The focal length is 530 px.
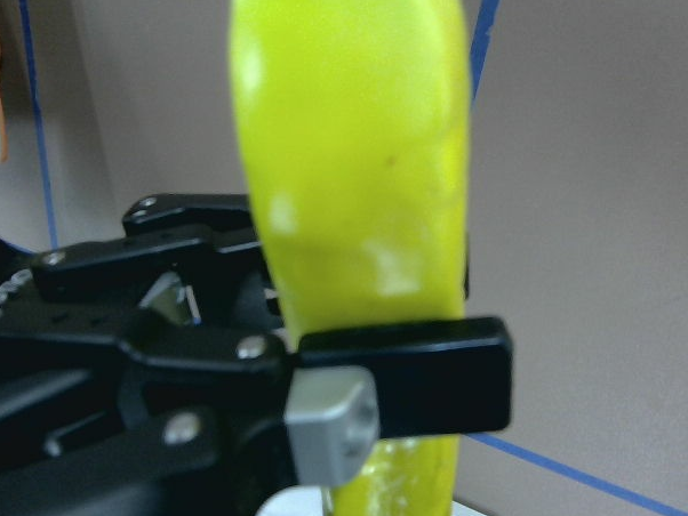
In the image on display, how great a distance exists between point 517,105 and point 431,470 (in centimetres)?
26.3

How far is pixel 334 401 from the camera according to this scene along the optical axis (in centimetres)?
8.5

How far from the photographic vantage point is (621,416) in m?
0.37

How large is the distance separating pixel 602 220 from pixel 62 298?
303 mm

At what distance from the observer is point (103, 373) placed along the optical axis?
9.3 cm

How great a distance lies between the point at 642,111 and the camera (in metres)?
0.30

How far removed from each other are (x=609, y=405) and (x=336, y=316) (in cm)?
34.1

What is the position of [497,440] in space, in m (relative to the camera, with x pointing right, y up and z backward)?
(0.122, -0.145, -0.420)

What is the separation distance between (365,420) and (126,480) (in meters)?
0.04

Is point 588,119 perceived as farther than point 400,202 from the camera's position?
Yes

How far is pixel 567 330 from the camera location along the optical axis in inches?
14.26

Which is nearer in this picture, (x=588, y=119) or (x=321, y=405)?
(x=321, y=405)

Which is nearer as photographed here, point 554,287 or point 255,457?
point 255,457

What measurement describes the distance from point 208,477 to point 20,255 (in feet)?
0.34

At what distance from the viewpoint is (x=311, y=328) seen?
0.344 ft

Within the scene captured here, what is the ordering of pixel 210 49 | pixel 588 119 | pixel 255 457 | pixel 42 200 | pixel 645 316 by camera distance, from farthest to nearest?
pixel 42 200, pixel 210 49, pixel 645 316, pixel 588 119, pixel 255 457

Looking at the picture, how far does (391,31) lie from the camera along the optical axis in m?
0.08

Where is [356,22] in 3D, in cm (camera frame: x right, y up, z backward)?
(0.2, 3.5, -7.9)

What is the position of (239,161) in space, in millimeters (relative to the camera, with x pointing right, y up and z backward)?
(-84, 77, -421)

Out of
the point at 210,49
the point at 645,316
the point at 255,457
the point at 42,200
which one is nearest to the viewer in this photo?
the point at 255,457

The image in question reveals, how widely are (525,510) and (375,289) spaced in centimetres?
41.9

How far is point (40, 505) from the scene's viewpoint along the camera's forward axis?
0.07 metres

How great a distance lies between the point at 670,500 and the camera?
378mm
